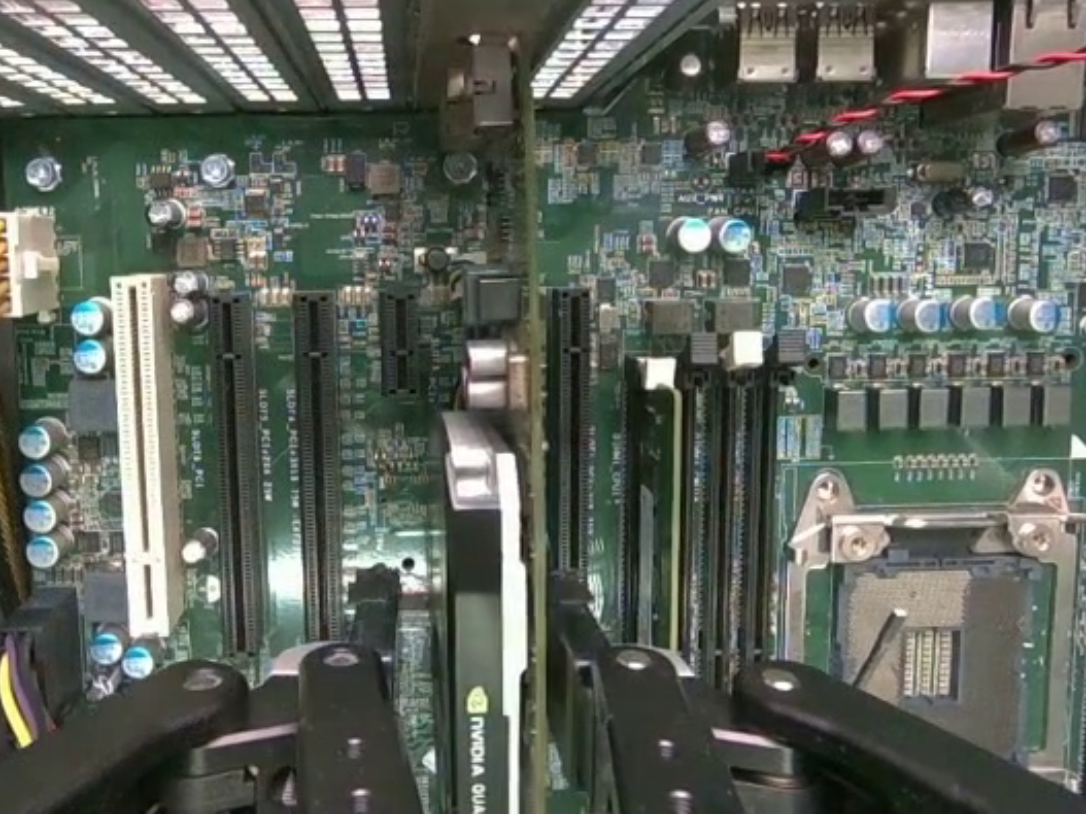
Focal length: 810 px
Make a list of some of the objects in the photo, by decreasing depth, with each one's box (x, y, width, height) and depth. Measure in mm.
- metal CPU socket: [781, 468, 299, 317]; 209 mm
- black PCIe slot: [210, 293, 54, 360]; 200 mm
- black PCIe slot: [293, 293, 49, 348]; 197 mm
- black PCIe slot: [546, 289, 45, 286]; 196 mm
- black PCIe slot: [379, 291, 41, 109]; 194 mm
- white PCI slot: [111, 274, 72, 363]; 187 mm

